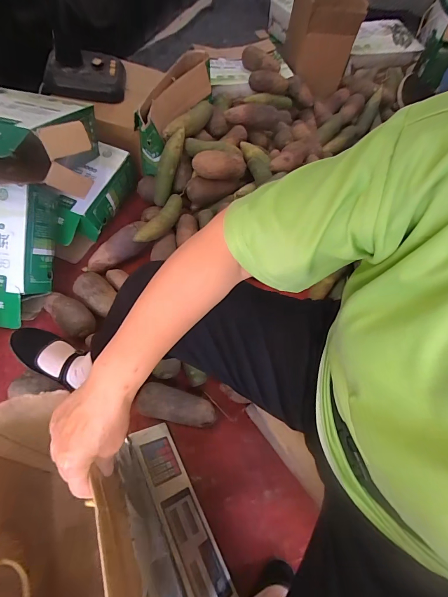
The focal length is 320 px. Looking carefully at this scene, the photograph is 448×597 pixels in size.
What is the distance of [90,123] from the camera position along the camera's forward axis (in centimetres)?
81.7

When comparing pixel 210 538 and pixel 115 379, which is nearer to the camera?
pixel 115 379

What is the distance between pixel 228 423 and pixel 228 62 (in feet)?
4.547

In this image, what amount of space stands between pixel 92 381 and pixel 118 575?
0.567ft

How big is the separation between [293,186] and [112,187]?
81.4cm

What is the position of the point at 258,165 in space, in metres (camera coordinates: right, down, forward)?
(0.097, -0.388, 0.915)

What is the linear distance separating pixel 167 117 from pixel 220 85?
0.338 metres

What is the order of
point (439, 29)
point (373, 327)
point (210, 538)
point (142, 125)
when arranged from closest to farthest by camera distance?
point (373, 327), point (210, 538), point (142, 125), point (439, 29)

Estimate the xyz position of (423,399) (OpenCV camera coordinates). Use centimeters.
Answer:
(15.0, 7.6, 24.9)

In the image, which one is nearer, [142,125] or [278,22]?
[142,125]

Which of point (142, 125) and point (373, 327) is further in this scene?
point (142, 125)

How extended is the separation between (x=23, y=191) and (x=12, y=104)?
0.742ft

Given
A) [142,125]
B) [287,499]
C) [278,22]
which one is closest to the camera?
[287,499]

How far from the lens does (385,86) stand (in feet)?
4.294

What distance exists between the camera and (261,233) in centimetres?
27.6

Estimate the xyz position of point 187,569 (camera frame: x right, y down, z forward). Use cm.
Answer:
(-6.3, 45.1, 53.6)

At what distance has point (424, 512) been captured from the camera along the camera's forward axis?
0.853 feet

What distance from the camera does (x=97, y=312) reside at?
79.3 cm

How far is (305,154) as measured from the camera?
98.2cm

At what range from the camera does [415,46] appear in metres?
1.501

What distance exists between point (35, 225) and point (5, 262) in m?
0.109

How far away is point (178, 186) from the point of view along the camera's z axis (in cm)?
95.0

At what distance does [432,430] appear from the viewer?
246 mm
